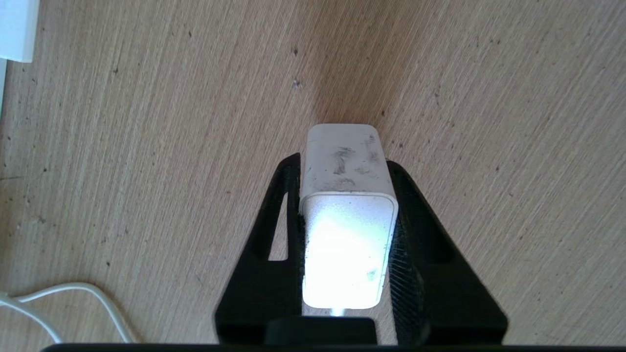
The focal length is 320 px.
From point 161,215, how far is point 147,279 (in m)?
0.039

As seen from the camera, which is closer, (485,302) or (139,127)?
(485,302)

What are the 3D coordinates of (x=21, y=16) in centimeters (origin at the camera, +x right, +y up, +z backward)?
(-11.5, 6.5, -12.6)

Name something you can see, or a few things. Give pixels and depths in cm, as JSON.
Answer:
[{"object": "adapter", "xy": [347, 215], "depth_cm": 9.6}]

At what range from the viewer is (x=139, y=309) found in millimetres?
171

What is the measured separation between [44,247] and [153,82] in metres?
0.106

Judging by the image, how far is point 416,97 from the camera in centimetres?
13.4

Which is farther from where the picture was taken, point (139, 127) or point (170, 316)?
point (170, 316)

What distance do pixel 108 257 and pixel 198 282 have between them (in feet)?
0.155

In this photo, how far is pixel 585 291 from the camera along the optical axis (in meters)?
0.162

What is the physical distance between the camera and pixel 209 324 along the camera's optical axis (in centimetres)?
17.3

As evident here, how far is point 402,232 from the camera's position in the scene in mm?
90

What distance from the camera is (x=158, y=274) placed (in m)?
0.164

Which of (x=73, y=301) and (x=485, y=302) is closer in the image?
(x=485, y=302)

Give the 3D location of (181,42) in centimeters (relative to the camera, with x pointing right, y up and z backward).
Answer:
(-5.4, 5.7, -13.0)

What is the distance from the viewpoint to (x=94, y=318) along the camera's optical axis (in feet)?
0.571

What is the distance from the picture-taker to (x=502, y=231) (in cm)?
15.3

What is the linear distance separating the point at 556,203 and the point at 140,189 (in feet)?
0.640
